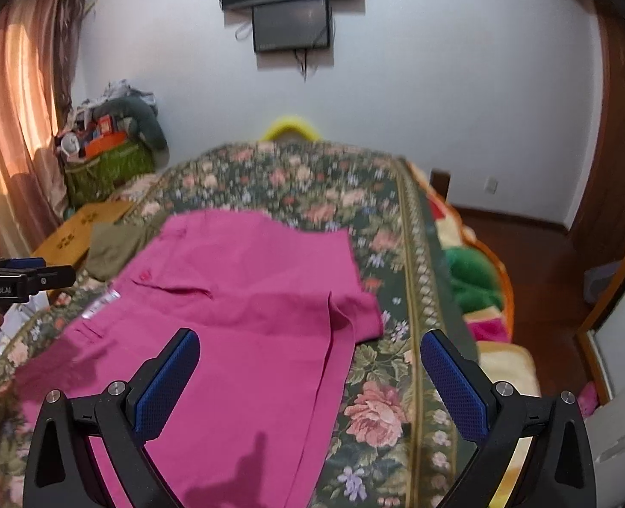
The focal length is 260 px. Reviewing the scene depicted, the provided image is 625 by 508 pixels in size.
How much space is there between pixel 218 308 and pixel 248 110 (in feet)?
4.586

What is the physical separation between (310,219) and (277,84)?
1.139 metres

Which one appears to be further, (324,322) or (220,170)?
(220,170)

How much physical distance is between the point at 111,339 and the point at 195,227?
0.727ft

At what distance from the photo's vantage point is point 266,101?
1.287m

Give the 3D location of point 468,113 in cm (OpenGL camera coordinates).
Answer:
(88.3, 79.6, -115.0)

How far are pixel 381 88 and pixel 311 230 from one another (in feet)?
3.780

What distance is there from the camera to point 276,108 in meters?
1.310

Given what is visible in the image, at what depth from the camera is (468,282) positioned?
0.299 m

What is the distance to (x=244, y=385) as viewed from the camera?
0.662ft

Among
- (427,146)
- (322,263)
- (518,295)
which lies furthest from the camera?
(427,146)

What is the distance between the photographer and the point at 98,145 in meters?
1.055

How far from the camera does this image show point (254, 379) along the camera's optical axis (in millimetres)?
207

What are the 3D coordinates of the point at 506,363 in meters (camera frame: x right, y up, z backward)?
(0.181, -0.100, -0.180)

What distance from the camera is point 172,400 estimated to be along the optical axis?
2.94 inches

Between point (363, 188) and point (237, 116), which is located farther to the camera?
point (237, 116)

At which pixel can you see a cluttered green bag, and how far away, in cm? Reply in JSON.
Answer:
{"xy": [106, 163], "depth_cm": 111.5}

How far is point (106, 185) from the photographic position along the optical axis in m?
1.188
